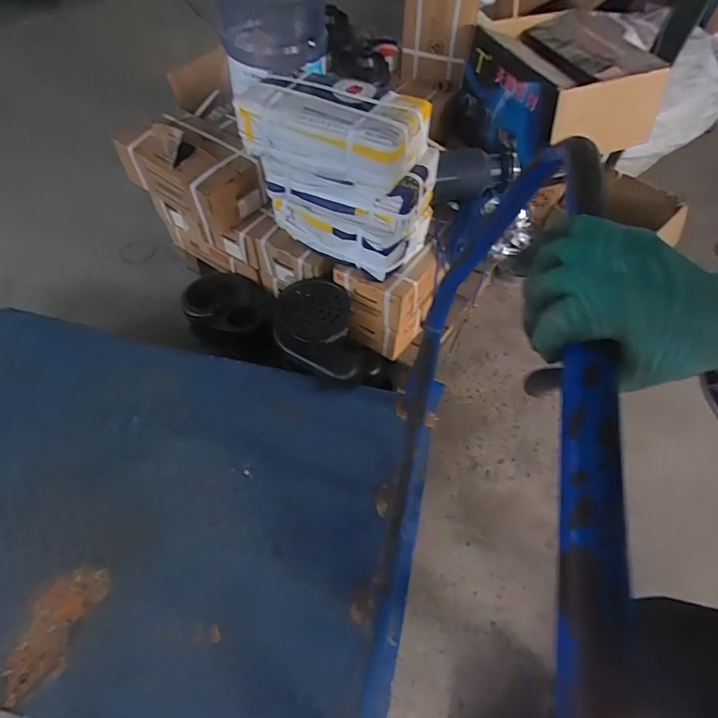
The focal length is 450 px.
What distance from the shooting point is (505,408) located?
132.8cm

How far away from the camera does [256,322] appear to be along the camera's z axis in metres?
1.222

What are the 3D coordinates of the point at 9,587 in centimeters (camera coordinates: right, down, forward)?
(-69.0, 45.1, 88.0)

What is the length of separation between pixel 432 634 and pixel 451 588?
10.9 centimetres

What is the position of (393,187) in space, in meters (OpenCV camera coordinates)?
(0.072, -0.360, 0.932)

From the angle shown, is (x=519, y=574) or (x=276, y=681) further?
(x=519, y=574)

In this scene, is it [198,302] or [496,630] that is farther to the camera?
[198,302]

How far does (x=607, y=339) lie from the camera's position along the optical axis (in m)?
0.269

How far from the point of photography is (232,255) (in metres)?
1.317

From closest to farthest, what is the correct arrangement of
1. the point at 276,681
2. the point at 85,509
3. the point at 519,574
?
1. the point at 276,681
2. the point at 85,509
3. the point at 519,574

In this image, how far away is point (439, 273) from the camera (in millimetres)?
1203

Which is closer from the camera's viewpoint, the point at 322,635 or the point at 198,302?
the point at 322,635

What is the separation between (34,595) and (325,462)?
0.619 metres

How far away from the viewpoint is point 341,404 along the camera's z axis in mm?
1064

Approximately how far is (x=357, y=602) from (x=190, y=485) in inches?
17.30

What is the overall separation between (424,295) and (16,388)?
1062 millimetres

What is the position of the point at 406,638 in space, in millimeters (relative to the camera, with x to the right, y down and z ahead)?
(107, 630, 1004)

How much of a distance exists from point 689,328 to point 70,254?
6.159 feet

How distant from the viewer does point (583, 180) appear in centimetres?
134.5

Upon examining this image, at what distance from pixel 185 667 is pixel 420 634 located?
0.507m

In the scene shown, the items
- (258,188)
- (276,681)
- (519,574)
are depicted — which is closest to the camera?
(276,681)

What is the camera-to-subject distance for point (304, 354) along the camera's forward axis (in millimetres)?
1098

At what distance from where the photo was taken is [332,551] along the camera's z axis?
866 millimetres
